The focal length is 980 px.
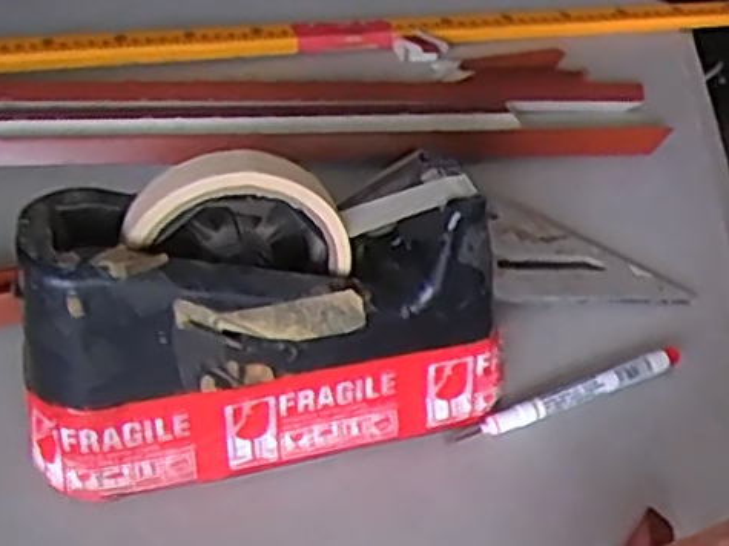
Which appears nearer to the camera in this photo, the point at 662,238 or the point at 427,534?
the point at 427,534

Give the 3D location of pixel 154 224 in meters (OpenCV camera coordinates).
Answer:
(-0.081, -0.019, 0.372)

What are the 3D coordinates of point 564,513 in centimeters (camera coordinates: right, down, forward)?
(8.5, 10.2, 41.8)

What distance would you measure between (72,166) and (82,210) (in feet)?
0.712

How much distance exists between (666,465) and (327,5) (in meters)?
0.565

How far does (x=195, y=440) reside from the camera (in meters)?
0.399

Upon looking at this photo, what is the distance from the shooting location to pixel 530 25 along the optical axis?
0.768 metres

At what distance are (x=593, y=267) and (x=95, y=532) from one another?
0.297 m

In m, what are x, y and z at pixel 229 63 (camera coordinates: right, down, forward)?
(-0.099, -0.154, 0.713)

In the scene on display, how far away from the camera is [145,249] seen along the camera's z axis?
0.376 meters

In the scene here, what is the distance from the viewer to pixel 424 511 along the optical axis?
1.353 feet

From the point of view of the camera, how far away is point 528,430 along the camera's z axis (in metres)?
0.451

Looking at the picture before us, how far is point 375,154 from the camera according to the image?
25.14 inches

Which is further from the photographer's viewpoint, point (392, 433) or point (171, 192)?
point (392, 433)

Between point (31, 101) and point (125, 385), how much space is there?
0.325 meters

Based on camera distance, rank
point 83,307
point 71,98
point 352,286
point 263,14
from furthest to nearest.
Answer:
point 263,14 > point 71,98 > point 352,286 > point 83,307

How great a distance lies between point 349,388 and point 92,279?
11.9cm

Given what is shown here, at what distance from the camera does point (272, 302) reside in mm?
380

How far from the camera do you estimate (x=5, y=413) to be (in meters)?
0.424

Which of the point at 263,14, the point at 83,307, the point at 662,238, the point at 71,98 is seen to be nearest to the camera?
the point at 83,307

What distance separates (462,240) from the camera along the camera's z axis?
0.391 meters

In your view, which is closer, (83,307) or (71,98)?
(83,307)

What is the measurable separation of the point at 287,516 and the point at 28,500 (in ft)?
0.353
